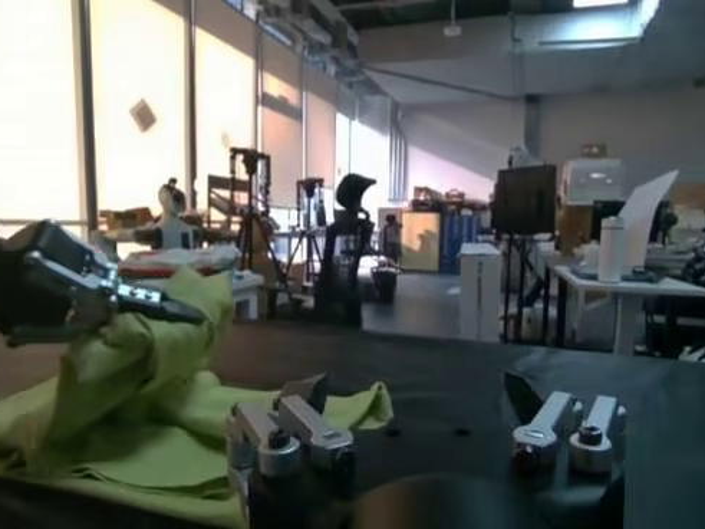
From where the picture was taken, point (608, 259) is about 136 centimeters away.
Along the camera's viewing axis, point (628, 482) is 34 centimeters out.
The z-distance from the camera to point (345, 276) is 230 centimeters.
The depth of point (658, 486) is 33 centimeters.
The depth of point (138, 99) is 475 centimeters.
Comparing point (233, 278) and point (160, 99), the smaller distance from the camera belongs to point (233, 278).
